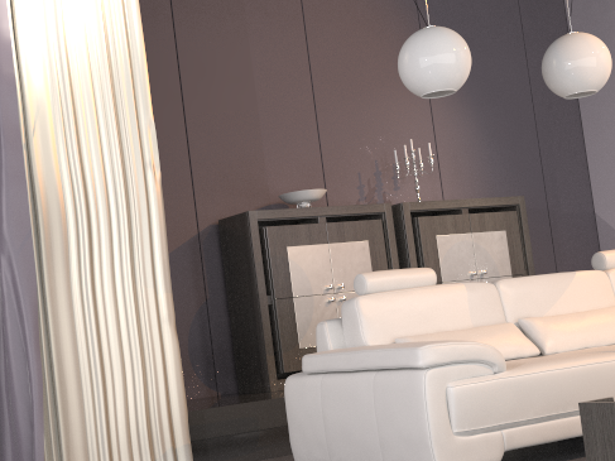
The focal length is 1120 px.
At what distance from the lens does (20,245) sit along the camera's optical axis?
4.84 meters

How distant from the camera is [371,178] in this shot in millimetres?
7699

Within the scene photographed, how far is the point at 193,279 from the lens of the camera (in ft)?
22.3

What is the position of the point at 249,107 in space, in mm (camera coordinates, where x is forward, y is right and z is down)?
(7218, -377, -786)

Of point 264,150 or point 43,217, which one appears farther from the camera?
point 264,150

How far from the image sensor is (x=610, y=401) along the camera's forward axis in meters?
3.94

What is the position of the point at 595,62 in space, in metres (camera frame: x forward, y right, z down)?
(5.23, 1.28, -0.75)

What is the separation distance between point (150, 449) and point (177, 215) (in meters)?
1.95

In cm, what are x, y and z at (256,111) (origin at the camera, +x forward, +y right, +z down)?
(725, -33, -76)

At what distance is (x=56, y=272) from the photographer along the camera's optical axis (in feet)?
16.6

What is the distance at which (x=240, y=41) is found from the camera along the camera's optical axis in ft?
23.8

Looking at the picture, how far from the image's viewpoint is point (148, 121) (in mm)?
5470

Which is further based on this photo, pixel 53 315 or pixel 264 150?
pixel 264 150

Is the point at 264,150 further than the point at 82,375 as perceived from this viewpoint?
Yes

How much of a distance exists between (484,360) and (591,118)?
5.02 m

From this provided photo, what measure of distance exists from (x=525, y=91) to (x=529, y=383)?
467 cm

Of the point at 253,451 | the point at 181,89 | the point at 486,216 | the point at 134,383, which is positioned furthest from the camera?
the point at 486,216

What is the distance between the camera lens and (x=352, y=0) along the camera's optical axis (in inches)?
308

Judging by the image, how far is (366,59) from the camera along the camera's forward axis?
7.83 meters

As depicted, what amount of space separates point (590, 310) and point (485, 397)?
4.99 feet

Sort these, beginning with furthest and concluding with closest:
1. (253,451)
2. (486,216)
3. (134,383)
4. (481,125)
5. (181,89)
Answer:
(481,125) > (486,216) > (181,89) > (253,451) > (134,383)

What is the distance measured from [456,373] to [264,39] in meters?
3.74

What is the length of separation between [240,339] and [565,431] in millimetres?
2724
